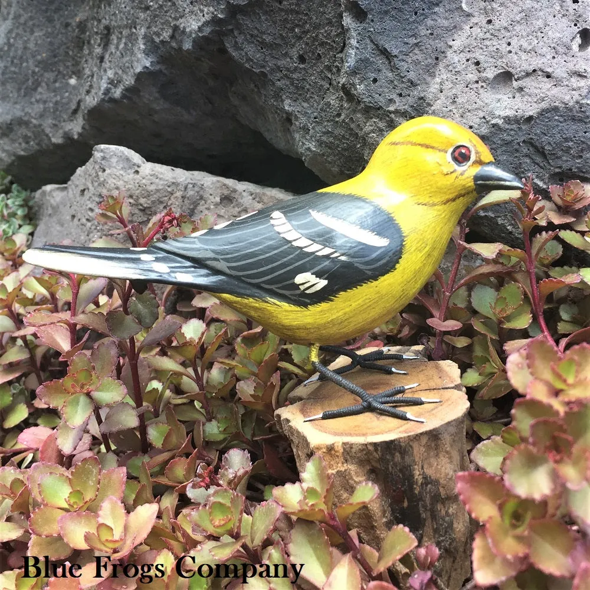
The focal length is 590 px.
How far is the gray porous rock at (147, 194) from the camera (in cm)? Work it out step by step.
Opposite edges: (34, 236), (292, 194)
Physical size ≈ 14.3 cm
Size in the image = √((292 − 34)² + (236 − 194)²) = 261 px
Depth = focal length × physical size / size in the image = 590 × 14.3 / 261 = 32.3 cm
